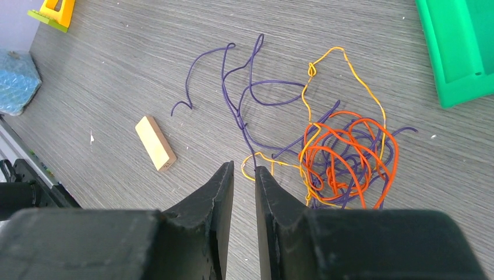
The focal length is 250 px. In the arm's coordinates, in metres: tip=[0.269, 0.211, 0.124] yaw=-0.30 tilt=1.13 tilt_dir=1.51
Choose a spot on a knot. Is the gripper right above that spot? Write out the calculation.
Knot: pixel (311, 71)
Where the gripper would land: (296, 177)
Gap right in the image ≈ 0.021 m
Gap up in the image ≈ 0.104 m
Image right, in the arm's axes = (cos(yaw), sin(yaw)) = (cos(-0.30), sin(-0.30)) = (0.955, -0.296)
Image up, in the arm's axes = (-sin(yaw), cos(yaw)) = (0.296, 0.955)
Move = gap right × image right + gap up × image up = 0.021 × (0.955, -0.296) + 0.104 × (0.296, 0.955) = (0.051, 0.093) m
Goal = tip + move = (0.269, 0.211) + (0.051, 0.093) = (0.320, 0.304) m
Distance to move = √(0.051² + 0.093²) = 0.106 m
Lined up (within 0.02 m)? 0.106 ≥ 0.02, so no
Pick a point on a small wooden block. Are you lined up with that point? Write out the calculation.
Small wooden block: pixel (151, 136)
Where the gripper would land: (296, 177)
Gap right in the image ≈ -0.183 m
Gap up in the image ≈ 0.054 m
Image right, in the arm's axes = (cos(yaw), sin(yaw)) = (cos(-0.30), sin(-0.30)) = (0.955, -0.296)
Image up, in the arm's axes = (-sin(yaw), cos(yaw)) = (0.296, 0.955)
Move = gap right × image right + gap up × image up = -0.183 × (0.955, -0.296) + 0.054 × (0.296, 0.955) = (-0.159, 0.106) m
Goal = tip + move = (0.269, 0.211) + (-0.159, 0.106) = (0.110, 0.317) m
Distance to move = √((-0.159)² + 0.106²) = 0.191 m
Lined up (within 0.02 m)? 0.191 ≥ 0.02, so no
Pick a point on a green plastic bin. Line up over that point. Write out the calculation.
Green plastic bin: pixel (457, 20)
Where the gripper would land: (296, 177)
Gap right in the image ≈ 0.128 m
Gap up in the image ≈ 0.098 m
Image right, in the arm's axes = (cos(yaw), sin(yaw)) = (cos(-0.30), sin(-0.30)) = (0.955, -0.296)
Image up, in the arm's axes = (-sin(yaw), cos(yaw)) = (0.296, 0.955)
Move = gap right × image right + gap up × image up = 0.128 × (0.955, -0.296) + 0.098 × (0.296, 0.955) = (0.151, 0.056) m
Goal = tip + move = (0.269, 0.211) + (0.151, 0.056) = (0.420, 0.267) m
Distance to move = √(0.151² + 0.056²) = 0.161 m
Lined up before the move (within 0.02 m)? 0.161 ≥ 0.02, so no
